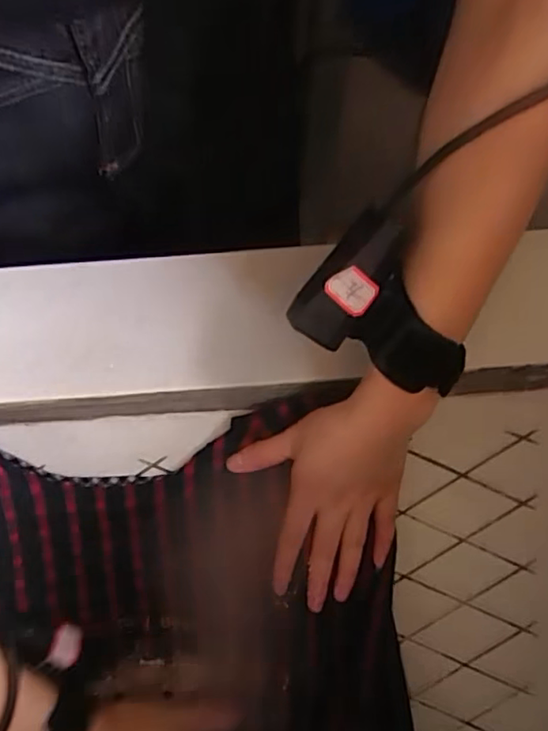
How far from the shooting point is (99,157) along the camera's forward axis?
449 mm

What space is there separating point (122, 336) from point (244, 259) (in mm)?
100

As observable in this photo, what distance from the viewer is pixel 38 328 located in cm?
41.9

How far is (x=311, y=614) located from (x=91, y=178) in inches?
14.19

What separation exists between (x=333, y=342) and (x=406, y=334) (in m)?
0.040

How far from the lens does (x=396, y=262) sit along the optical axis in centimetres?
33.8

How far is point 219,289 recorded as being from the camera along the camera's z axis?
434 mm

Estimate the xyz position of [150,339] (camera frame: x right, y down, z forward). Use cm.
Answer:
(-8.6, -1.5, 41.8)

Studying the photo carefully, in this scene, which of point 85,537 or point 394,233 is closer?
point 394,233

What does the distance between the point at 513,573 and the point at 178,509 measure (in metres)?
0.256

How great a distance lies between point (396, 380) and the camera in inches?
13.63

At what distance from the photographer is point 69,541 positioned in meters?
0.414

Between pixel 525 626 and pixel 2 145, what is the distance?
500mm

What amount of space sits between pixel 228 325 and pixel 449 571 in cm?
24.3

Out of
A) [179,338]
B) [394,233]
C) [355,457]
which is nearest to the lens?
[394,233]

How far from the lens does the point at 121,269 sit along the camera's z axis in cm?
44.1

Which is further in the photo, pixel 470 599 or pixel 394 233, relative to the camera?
pixel 470 599

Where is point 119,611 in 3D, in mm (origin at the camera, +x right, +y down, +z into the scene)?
(-116, 183, 411)

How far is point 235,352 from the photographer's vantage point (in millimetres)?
415

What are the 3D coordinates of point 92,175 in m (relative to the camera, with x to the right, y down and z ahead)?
(-0.134, -0.132, 0.466)

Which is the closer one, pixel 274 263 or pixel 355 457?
pixel 355 457

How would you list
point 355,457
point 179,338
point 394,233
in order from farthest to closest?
point 179,338 → point 355,457 → point 394,233

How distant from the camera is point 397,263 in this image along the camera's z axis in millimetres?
338
